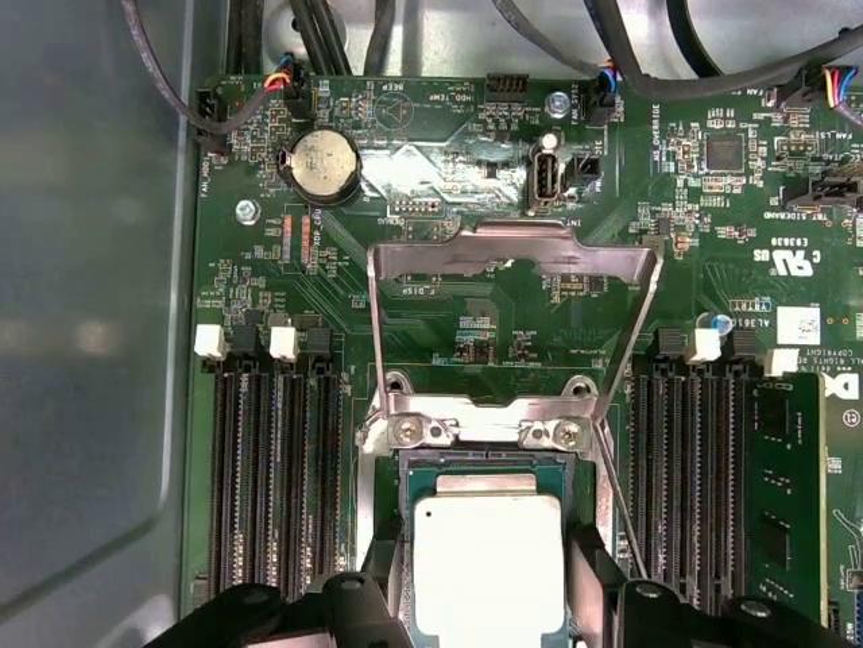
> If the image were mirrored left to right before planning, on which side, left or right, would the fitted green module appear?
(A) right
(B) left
B
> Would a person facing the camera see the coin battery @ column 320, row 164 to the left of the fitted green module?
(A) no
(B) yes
A
